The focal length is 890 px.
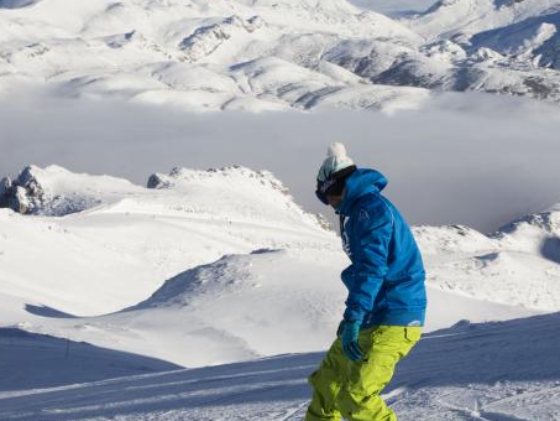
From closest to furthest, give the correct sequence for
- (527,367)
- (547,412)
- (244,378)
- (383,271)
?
(383,271), (547,412), (527,367), (244,378)

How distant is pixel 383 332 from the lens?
16.7 feet

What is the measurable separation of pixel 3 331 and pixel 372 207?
655 inches

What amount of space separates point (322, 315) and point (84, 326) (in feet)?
22.4

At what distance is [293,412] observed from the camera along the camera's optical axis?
7609mm

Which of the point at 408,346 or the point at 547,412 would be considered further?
the point at 547,412

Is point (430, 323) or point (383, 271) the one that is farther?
point (430, 323)

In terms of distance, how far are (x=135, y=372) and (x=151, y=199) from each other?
61477 mm

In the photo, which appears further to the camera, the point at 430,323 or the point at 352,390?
the point at 430,323

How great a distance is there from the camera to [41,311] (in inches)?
1136

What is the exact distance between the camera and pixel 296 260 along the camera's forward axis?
104 ft

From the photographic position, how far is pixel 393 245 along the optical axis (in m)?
5.10

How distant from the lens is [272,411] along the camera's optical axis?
304 inches

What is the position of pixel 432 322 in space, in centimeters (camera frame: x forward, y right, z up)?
(2686, 462, -340)

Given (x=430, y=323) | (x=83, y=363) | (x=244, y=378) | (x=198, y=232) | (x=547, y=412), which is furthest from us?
(x=198, y=232)

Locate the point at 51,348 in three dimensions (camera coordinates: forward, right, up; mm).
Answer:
(18303, -4638, -2804)

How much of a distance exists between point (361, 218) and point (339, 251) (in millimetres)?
46406

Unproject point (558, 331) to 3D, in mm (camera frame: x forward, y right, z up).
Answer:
(10645, 3371, -1462)

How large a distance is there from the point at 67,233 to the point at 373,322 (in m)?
47.4

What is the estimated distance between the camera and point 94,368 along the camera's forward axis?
1663cm

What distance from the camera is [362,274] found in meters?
4.96

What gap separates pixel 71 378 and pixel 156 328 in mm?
8423

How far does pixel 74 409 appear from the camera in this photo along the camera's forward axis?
9004mm
